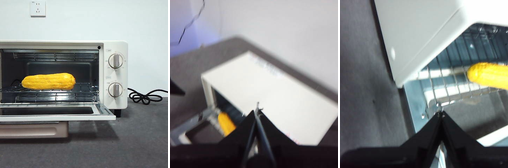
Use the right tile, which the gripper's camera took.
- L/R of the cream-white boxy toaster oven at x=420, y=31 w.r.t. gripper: left
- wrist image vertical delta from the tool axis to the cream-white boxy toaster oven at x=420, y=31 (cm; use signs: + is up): 6
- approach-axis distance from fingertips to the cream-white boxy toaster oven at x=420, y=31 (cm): 6
